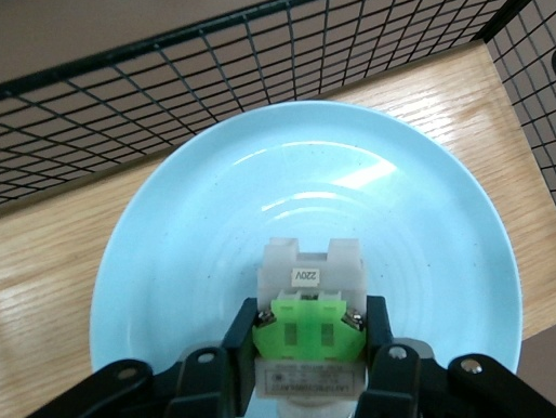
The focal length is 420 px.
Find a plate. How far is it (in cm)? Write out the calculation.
Position in the image: (314, 171)
Opposite edges: (111, 236), (506, 235)
Apparent span = √((506 − 111)² + (236 − 235)²) = 395 px
Actual span ≈ 17.7 cm
Distance = focal length × actual span / apparent span = 420 × 17.7 / 395 = 18.8 cm
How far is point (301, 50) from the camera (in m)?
0.378
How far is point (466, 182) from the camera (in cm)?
20.2
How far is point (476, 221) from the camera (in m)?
0.204
